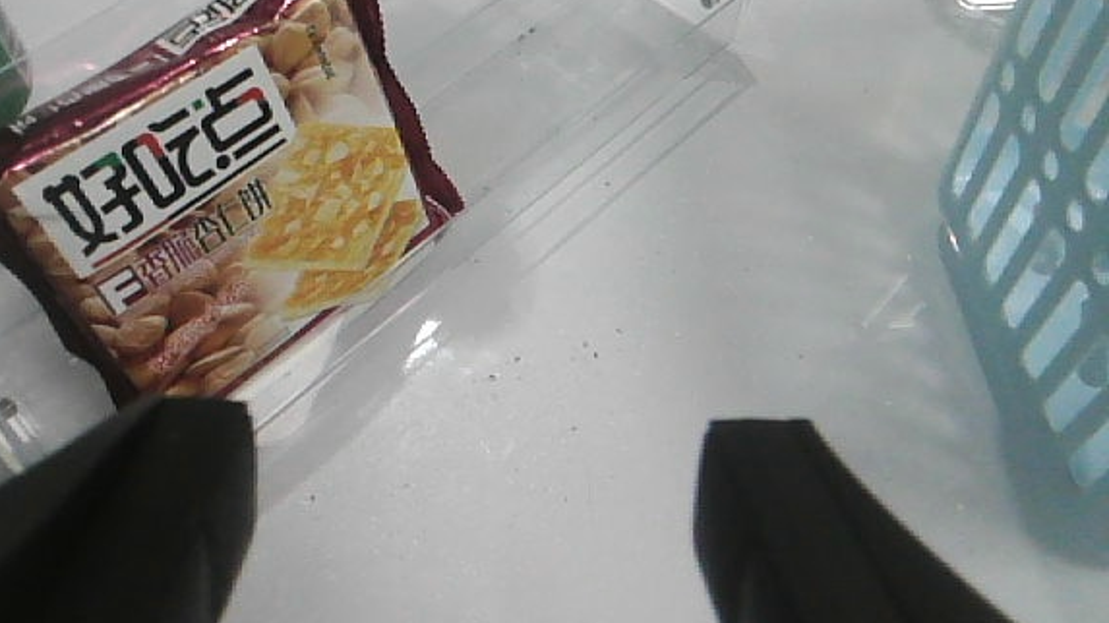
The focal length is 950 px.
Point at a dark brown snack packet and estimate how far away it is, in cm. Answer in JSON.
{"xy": [233, 186], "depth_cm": 29.8}
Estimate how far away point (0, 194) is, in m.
0.257
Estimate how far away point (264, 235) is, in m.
0.314
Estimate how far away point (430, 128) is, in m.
0.430
